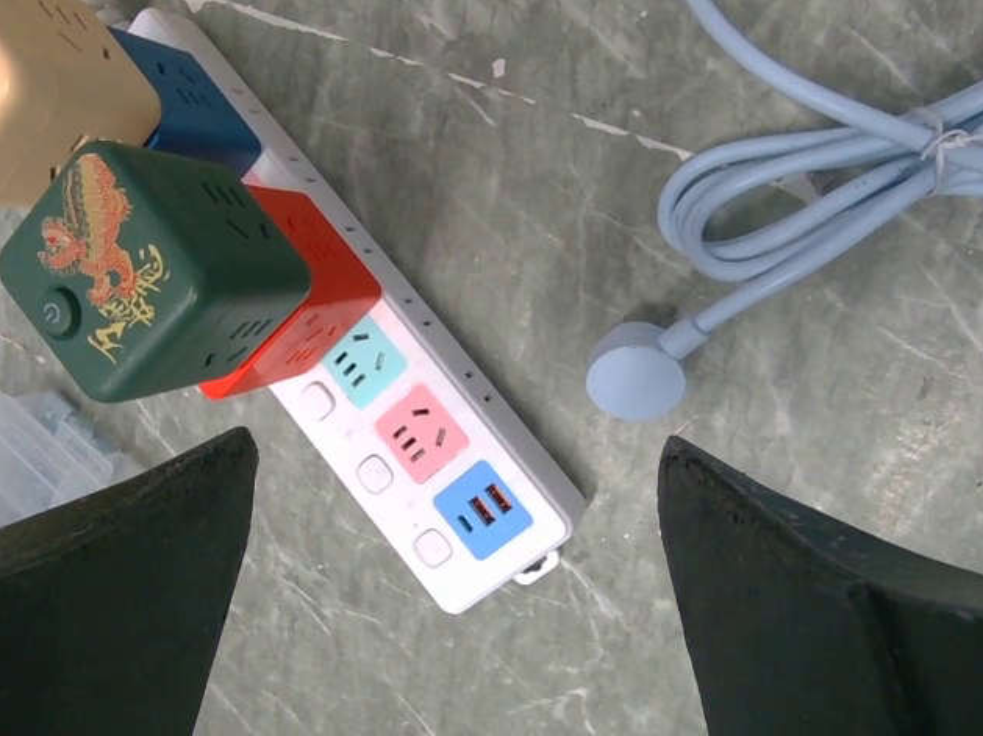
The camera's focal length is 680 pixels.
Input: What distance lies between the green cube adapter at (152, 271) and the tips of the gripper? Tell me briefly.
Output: approx 95 millimeters
